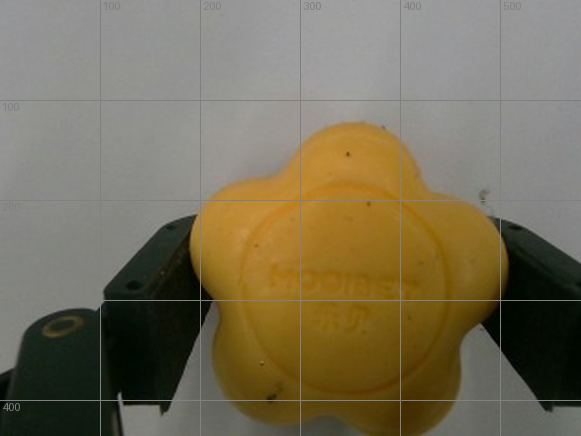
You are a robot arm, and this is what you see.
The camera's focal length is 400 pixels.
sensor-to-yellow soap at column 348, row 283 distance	6.5 cm.
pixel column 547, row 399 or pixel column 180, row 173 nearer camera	Pixel column 547, row 399.
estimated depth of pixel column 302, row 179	6.8 cm.
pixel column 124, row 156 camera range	11.3 cm.
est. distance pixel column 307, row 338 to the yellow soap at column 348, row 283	1.1 cm.
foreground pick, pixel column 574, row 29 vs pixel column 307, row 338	Pixel column 307, row 338.
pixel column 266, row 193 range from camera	7.1 cm.
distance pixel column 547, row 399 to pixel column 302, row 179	6.0 cm.
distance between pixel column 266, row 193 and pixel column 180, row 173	4.8 cm.
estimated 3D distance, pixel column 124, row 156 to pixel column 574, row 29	12.7 cm.
